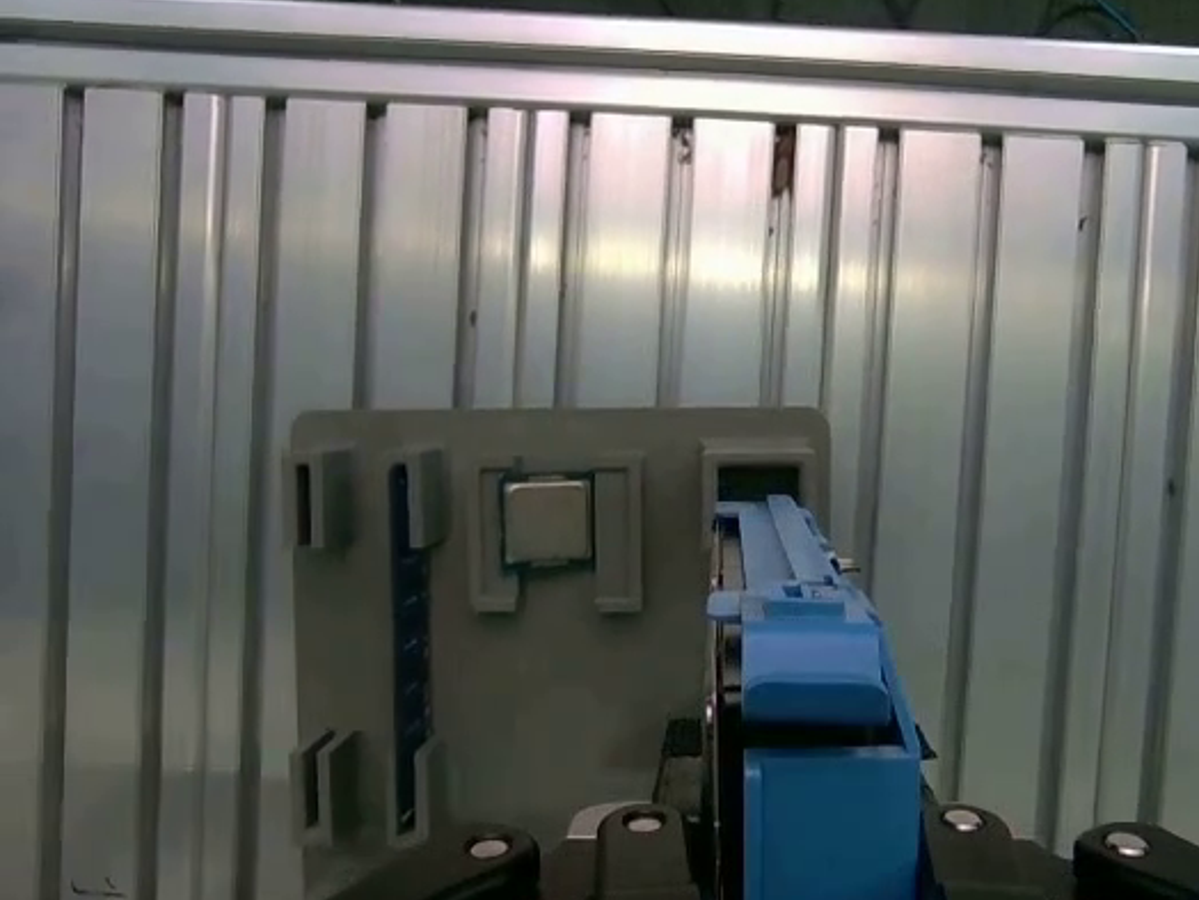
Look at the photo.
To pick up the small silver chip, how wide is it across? Roughly 0.031 m
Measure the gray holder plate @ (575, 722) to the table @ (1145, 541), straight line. Roughly 0.234 m
